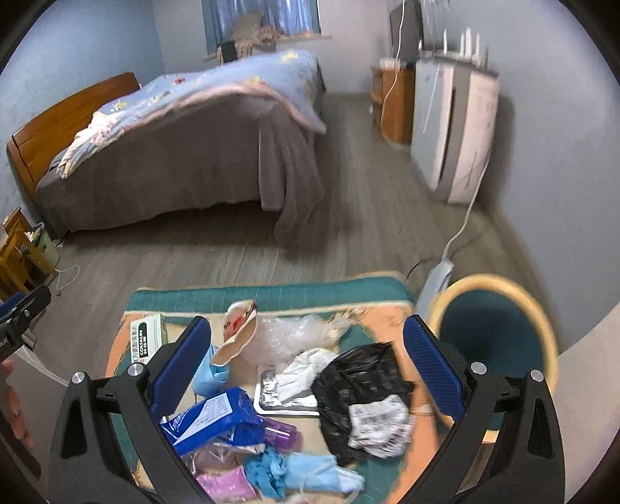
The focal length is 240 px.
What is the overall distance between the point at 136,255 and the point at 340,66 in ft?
9.63

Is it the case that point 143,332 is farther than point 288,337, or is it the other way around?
point 143,332

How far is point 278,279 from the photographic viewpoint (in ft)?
2.27

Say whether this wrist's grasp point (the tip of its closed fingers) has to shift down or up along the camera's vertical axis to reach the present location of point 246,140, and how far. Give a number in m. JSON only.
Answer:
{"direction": "up", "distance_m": 0.345}

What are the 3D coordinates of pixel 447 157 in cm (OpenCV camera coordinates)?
(53.3, -36.4, 73.7)

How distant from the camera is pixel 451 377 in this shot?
0.07 m

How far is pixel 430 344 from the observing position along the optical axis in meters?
0.09

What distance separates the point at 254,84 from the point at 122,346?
27.21 inches

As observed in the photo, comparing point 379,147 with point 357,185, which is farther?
point 379,147

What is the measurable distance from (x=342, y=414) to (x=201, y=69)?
3625 mm

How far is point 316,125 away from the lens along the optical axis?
24.86 inches

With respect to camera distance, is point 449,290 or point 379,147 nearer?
point 449,290

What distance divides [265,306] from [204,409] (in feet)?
0.58

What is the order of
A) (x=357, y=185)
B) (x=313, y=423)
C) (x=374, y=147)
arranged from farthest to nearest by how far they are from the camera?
(x=374, y=147), (x=357, y=185), (x=313, y=423)

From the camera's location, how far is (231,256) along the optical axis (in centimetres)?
77.6

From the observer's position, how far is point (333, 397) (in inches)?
9.01

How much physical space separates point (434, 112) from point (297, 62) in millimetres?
748

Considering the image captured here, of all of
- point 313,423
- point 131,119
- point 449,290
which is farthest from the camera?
point 131,119

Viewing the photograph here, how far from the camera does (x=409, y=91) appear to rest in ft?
3.46

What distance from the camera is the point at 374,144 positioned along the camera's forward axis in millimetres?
1331

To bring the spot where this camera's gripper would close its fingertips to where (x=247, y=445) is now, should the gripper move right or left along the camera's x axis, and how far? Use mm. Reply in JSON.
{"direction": "left", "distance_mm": 64}

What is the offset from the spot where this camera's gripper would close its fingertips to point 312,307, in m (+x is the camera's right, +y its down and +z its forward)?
(0.007, 0.041, 0.212)

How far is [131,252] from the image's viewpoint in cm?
85.5

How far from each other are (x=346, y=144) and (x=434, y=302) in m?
1.29

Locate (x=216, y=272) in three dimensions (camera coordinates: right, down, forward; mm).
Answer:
(-293, 61, 733)

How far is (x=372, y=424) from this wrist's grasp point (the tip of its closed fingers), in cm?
17.3

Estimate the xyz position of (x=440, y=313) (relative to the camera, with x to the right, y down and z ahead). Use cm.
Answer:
(17.9, 7.9, 27.6)
